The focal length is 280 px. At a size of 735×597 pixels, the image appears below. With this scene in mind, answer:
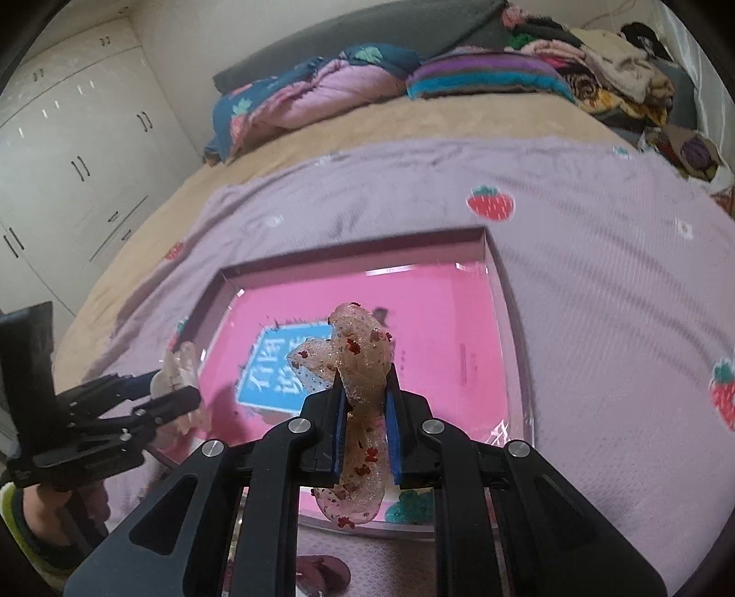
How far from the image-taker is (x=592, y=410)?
0.128 meters

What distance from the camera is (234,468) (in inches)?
2.49

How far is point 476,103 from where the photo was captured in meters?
0.645

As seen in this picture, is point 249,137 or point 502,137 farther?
point 249,137

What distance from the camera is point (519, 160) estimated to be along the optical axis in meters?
0.342

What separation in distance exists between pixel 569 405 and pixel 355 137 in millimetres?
732

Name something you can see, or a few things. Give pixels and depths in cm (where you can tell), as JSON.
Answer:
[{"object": "sheer pink bow", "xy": [359, 363], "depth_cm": 10.3}, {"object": "tray", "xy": [359, 246], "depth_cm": 26.6}, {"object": "white wardrobe", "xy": [69, 138]}, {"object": "clip", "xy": [182, 372], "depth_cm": 19.0}]

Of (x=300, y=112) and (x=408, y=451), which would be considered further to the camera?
(x=300, y=112)

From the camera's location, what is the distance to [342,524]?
0.292 ft

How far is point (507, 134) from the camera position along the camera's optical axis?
43.8 centimetres

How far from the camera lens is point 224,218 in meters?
0.511

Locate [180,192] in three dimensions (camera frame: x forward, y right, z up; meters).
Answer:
(1.170, -0.970, 0.578)

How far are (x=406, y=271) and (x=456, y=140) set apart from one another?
13.42 inches

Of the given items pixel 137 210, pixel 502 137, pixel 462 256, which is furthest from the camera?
pixel 137 210

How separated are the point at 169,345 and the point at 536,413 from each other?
16.06 inches

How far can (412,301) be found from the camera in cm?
24.0

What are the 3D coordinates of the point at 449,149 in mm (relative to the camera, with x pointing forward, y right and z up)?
(417, 143, 261)

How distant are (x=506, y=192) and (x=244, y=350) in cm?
34.9
